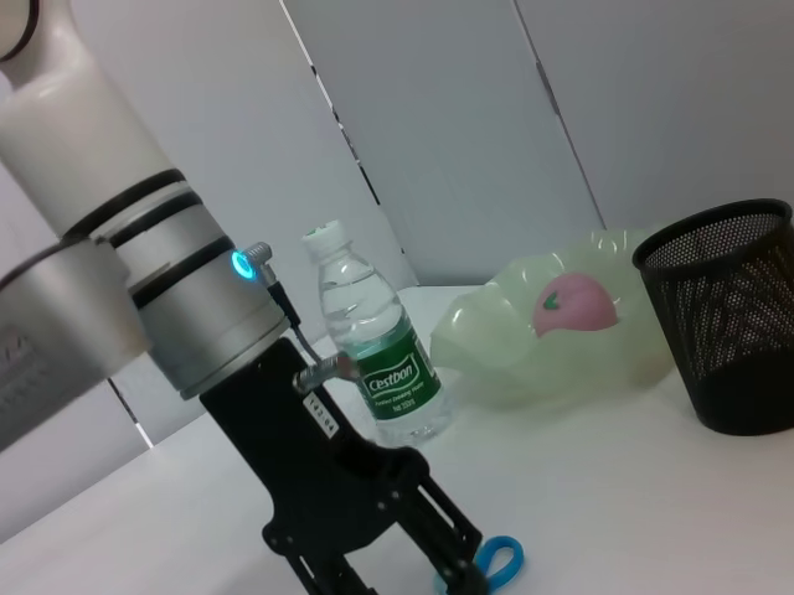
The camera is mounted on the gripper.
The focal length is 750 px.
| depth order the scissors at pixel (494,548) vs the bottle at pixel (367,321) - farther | The bottle. |
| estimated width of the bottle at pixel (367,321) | 2.2 inches. |
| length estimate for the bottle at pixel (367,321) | 7.0 inches. |
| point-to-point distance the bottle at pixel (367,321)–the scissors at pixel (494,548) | 7.8 inches. |
